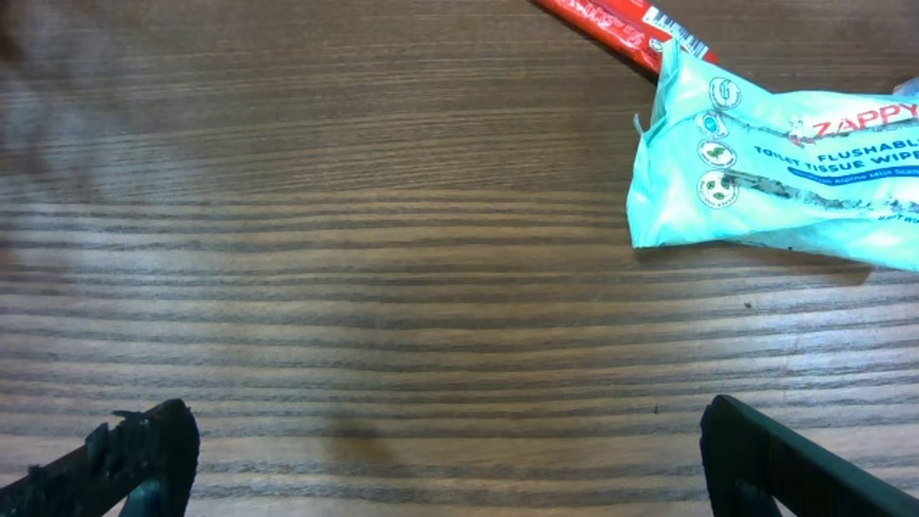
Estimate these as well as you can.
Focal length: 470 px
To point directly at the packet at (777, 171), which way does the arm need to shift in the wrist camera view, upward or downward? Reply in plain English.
Go up.

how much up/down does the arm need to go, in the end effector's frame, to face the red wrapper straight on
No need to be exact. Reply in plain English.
About 8 cm up.

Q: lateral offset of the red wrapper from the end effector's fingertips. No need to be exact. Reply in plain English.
Something like 7 cm to the right.

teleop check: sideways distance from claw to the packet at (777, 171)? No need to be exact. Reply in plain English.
12 cm to the right, approximately.

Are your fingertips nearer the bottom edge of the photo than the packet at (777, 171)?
Yes.

